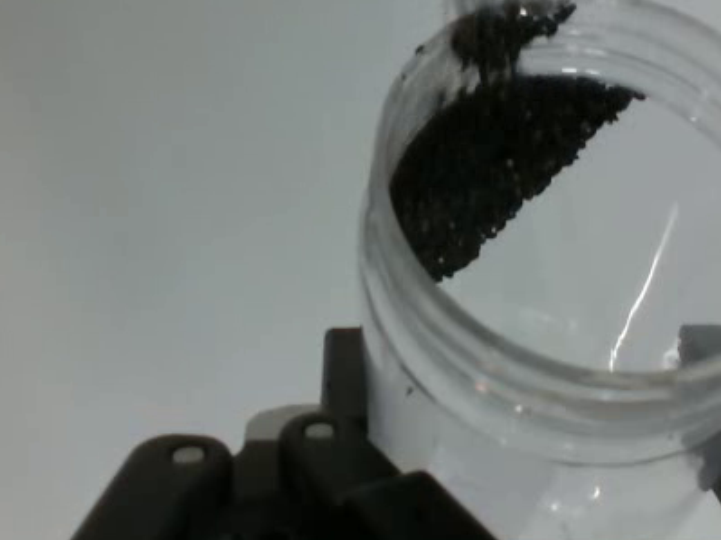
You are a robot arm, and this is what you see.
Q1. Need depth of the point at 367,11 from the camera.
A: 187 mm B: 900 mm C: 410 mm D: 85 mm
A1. B

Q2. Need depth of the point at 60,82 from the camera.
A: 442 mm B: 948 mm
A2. B

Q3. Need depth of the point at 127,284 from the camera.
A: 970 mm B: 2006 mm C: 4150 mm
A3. A

